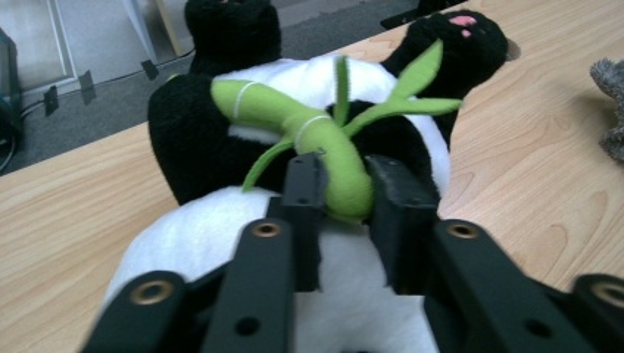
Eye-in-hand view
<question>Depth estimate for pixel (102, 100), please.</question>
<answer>122.2 centimeters.</answer>
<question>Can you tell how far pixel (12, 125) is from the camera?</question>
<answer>101.5 centimeters.</answer>
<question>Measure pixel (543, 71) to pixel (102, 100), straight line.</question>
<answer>139.3 centimeters.</answer>
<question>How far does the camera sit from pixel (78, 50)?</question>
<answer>141.4 centimeters.</answer>
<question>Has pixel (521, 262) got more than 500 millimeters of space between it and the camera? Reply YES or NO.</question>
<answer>NO.</answer>
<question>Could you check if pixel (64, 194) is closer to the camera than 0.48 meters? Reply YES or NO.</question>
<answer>YES.</answer>
